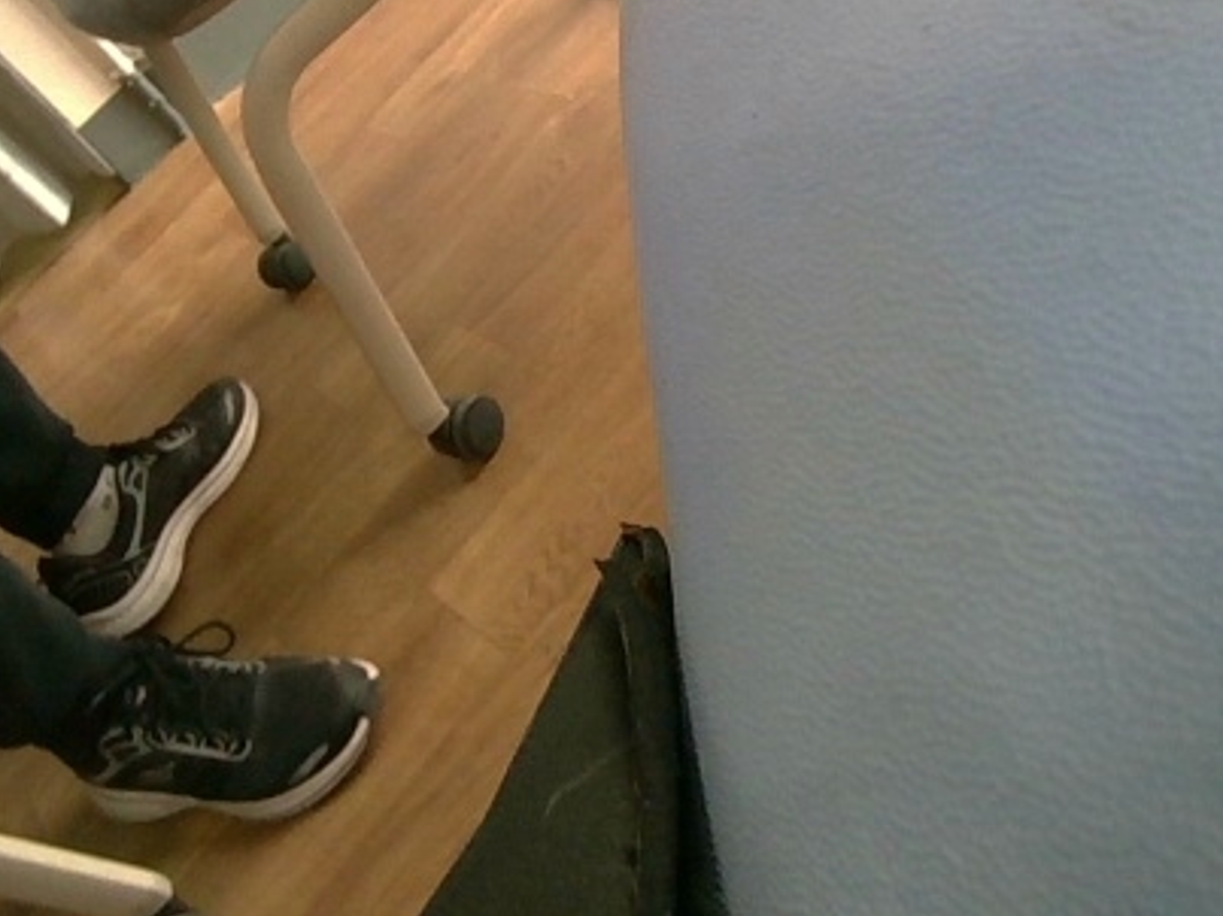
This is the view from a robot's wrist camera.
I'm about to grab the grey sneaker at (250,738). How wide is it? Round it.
~9 cm
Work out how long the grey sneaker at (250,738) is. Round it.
~18 cm
